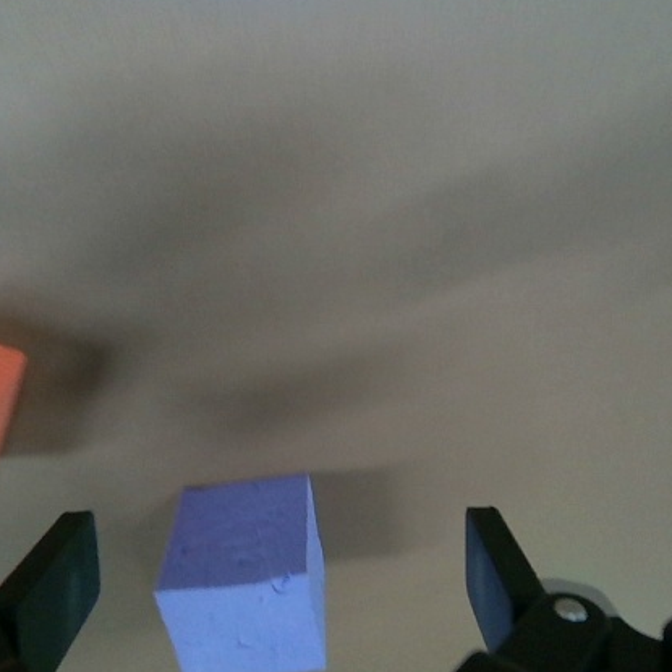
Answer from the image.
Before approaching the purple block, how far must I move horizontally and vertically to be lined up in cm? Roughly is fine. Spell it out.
left: two centimetres, then down: seven centimetres
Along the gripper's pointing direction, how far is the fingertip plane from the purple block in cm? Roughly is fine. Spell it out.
eight centimetres
